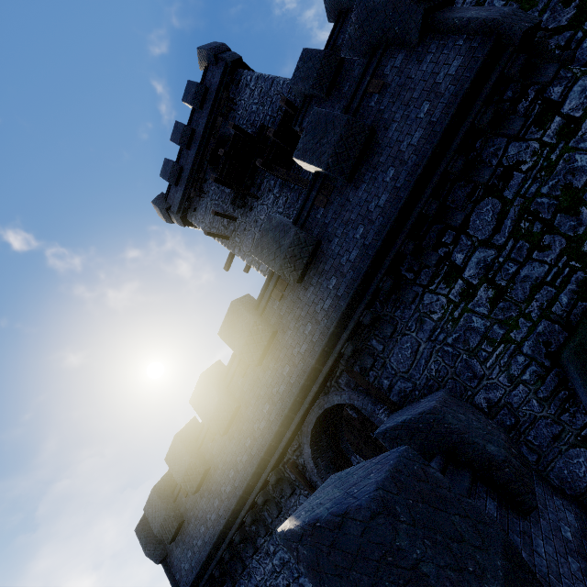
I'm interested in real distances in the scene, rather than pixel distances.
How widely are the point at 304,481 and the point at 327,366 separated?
370cm

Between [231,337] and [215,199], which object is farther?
[215,199]

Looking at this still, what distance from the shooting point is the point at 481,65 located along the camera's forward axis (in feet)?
19.6

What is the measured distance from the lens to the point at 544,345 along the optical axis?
225 inches

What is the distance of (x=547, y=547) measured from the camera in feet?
13.0

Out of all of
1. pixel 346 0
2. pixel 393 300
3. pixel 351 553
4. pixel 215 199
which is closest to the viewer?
pixel 351 553

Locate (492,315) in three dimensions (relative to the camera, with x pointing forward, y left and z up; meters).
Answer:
(6.21, -4.22, -0.48)

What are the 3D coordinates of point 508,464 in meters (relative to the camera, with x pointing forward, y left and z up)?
(4.50, -3.30, -2.62)

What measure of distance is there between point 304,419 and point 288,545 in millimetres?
5699

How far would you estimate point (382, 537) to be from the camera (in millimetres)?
2572

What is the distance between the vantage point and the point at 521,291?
5.94 meters

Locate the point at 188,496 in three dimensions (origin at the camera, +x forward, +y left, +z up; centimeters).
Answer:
(1144, 409, -792)

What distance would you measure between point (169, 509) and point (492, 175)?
15296mm

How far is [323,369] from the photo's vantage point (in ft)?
26.9

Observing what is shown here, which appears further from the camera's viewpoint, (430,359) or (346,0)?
(346,0)

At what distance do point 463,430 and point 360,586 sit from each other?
309cm

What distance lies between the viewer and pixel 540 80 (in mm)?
5707

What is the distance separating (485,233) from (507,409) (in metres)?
3.70

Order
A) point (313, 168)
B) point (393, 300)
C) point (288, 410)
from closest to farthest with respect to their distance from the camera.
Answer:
point (393, 300), point (313, 168), point (288, 410)

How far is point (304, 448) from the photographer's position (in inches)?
347

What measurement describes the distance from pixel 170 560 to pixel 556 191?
58.0 ft

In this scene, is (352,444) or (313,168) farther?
(352,444)

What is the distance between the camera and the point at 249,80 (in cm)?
1703
